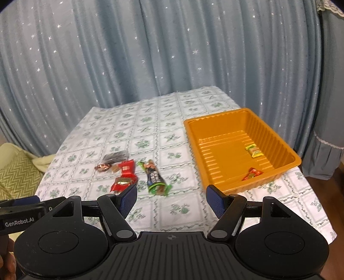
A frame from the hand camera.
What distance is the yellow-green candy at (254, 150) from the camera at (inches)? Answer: Around 15.1 inches.
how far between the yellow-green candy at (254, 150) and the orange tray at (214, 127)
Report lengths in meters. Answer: About 0.141 meters.
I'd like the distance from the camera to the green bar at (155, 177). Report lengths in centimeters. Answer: Roughly 38.3 centimeters.
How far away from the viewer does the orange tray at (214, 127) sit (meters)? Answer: About 0.473 meters.
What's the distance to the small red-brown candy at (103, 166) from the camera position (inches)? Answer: 17.9 inches.
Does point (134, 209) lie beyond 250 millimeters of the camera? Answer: Yes.
